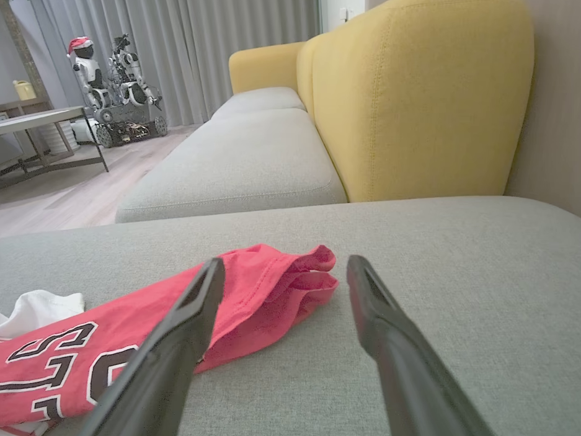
Question: How much distance lies between the point at (411,137) and the point at (270,22), point to point? Report lengths in metres. Just the number.
Answer: 3.45

Question: Could you estimate how far the point at (39,402) is from the camera? Report lengths in metres. Just the number.
Answer: 0.20

Question: depth from camera for the point at (270,22)
Report lengths in metres. Just the number.
Answer: 3.40

Question: With the point at (452,165) as zero, what's the depth of the point at (98,81)? Report lengths in metres. Just the number.
Answer: 2.65

Question: Say which is more distant from the camera: the point at (278,70) or the point at (411,137).
Answer: point at (278,70)

Question: What's the distance between the point at (92,147) and the point at (452,165)? Report lengths in metres. Just the number.
Answer: 3.57

Question: Say the depth of the point at (92,147). Report lengths in metres. Just the number.
Answer: 3.18

Question: Please determine how far apart the point at (39,402) and the point at (98,81) are. Report lengths in metres. Just the number.
Answer: 3.92

